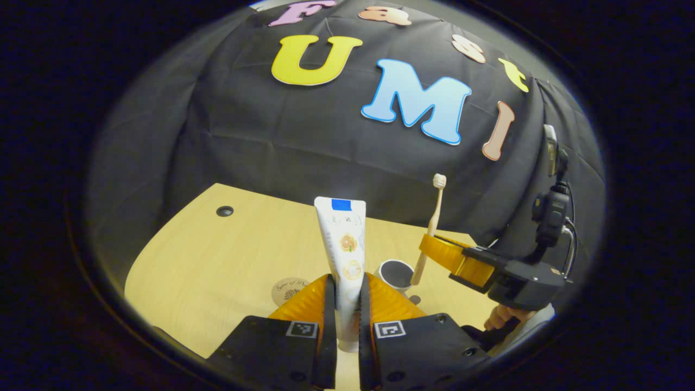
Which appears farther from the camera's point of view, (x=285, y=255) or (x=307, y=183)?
(x=307, y=183)

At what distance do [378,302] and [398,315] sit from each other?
1.9 cm

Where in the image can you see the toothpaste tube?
[343, 244]

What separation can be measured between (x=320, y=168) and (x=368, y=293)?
62.2cm

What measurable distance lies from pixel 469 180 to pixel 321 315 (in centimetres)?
85.0

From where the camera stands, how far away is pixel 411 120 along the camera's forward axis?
0.571m

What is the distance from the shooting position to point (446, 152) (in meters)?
0.609

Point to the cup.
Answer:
(396, 273)

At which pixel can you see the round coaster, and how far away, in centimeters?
(286, 289), 31.9 centimeters

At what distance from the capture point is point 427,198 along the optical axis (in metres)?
0.728

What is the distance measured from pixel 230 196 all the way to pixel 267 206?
0.542ft

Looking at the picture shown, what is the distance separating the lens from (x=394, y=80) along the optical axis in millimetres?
488

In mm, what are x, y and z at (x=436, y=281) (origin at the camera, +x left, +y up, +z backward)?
(-261, -270, -411)

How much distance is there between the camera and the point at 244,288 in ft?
0.908

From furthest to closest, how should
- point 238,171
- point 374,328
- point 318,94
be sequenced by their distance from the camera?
1. point 238,171
2. point 318,94
3. point 374,328

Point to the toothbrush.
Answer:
(432, 226)

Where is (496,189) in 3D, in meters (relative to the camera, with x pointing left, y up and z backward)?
(-0.803, 0.063, -0.680)

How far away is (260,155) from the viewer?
64.4 cm

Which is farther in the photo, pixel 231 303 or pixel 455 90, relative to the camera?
pixel 455 90

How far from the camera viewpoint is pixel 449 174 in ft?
2.166

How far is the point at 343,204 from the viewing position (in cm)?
11.8
